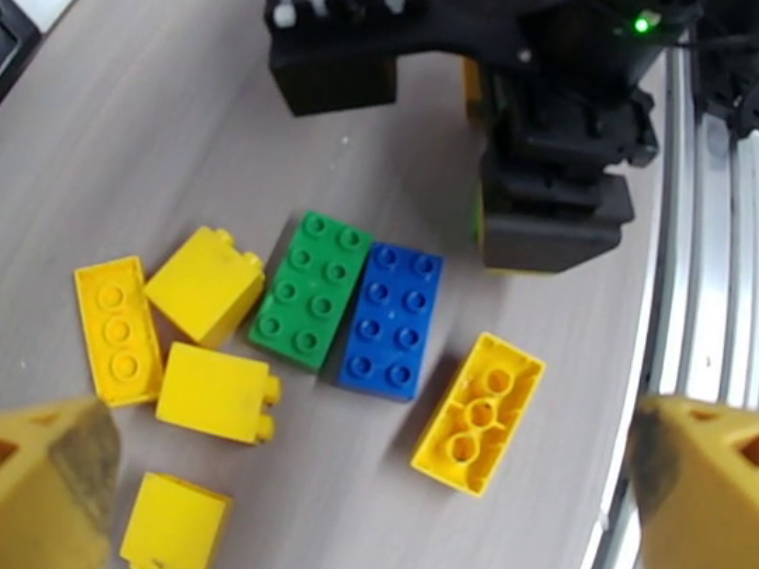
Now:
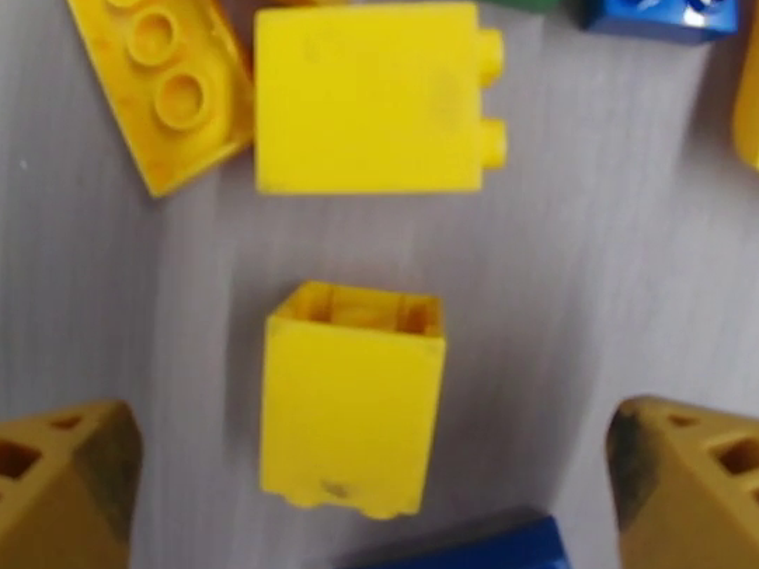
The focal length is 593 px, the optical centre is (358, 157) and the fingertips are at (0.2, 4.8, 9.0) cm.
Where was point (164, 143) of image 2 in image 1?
[113, 384]
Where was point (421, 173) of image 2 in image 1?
[228, 430]
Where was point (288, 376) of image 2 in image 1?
[149, 500]
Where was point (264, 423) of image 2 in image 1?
[131, 520]
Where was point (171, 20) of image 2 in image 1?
[130, 326]
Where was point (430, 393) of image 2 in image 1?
[215, 523]
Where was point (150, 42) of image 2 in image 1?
[117, 332]
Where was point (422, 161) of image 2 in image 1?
[229, 425]
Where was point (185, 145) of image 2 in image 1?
[123, 388]
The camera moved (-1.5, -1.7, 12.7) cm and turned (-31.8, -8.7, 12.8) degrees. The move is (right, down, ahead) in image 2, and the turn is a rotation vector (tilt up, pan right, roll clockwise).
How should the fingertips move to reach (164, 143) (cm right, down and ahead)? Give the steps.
Match in image 1: (113, 384)
Lens distortion: too large to triangulate
Estimated depth ~ 12.5 cm
Right of the camera ~ -4.3 cm
Down from the camera ~ -0.3 cm
Offset = (right, down, depth) - fingertips = (-4.3, -0.3, 12.5) - (0.2, 4.8, 9.0) = (-4.5, -5.1, 3.5) cm
Would closing now pinch that exact spot? no
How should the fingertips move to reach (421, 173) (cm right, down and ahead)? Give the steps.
Match in image 1: (228, 430)
Lens distortion: too large to triangulate
Estimated depth ~ 9.8 cm
Right of the camera = (x - centre x) * depth / focal length = (421 - 358) * 9.8 / 593 = 1.0 cm
Down from the camera = (y - centre y) * depth / focal length = (173 - 157) * 9.8 / 593 = 0.3 cm
Offset = (right, down, depth) - fingertips = (1.0, 0.3, 9.8) - (0.2, 4.8, 9.0) = (0.8, -4.5, 0.8) cm
Would closing now pinch that exact spot? no
